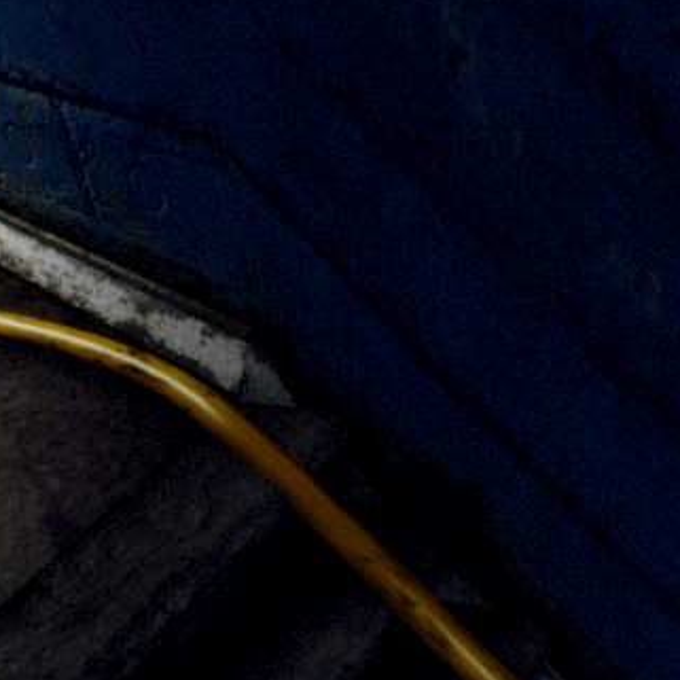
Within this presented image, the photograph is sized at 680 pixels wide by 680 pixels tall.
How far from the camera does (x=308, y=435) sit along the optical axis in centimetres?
150

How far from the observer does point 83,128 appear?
1492 millimetres

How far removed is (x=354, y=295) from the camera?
1.28 meters

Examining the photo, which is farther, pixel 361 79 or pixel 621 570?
pixel 621 570

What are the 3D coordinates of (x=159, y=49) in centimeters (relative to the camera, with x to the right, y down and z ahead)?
(-33, -51, 121)

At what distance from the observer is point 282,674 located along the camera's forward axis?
4.17 feet

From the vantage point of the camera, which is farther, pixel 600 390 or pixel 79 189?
pixel 79 189

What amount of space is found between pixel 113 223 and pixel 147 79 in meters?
0.48

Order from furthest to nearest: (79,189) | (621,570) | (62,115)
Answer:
(79,189) > (62,115) > (621,570)

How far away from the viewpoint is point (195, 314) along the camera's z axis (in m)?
1.63

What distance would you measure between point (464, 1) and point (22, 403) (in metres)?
1.34

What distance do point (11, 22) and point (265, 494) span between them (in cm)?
116

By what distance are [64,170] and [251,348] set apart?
67 cm

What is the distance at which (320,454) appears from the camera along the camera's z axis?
1471 mm

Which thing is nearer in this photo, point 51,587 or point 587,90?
point 587,90

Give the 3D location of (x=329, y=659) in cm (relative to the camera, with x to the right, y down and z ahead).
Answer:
(-3, 63, 130)

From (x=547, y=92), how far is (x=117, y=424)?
1.14m

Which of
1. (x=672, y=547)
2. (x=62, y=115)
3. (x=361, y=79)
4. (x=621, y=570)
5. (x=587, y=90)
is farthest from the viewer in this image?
(x=62, y=115)

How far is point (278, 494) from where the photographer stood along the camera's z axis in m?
1.39

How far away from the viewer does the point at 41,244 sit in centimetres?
195

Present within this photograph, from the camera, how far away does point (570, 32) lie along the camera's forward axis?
83cm

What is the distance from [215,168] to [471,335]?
57 cm

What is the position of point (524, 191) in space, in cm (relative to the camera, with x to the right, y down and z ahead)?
(23, -19, 96)
